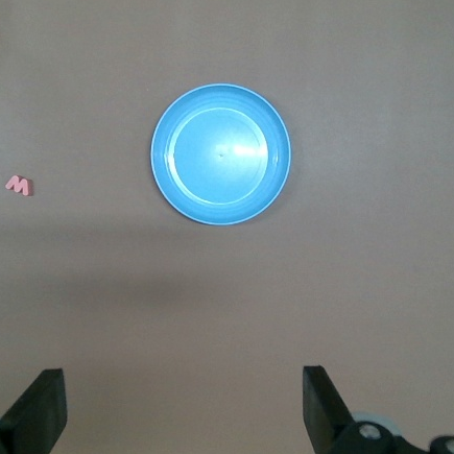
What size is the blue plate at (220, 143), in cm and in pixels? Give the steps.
Actual span ≈ 19.8 cm
Edge pixels: (221, 84), (221, 224)
Span in the image = 224 − 84 = 140 px
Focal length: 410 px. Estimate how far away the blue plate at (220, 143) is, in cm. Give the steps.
Distance = focal length × actual span ÷ span in the image = 410 × 19.8 ÷ 140 = 58.0 cm
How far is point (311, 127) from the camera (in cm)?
58.4
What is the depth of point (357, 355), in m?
0.61
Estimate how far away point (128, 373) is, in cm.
63.3
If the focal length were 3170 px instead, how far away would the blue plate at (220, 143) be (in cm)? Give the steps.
Distance = focal length × actual span ÷ span in the image = 3170 × 19.8 ÷ 140 = 448.3 cm
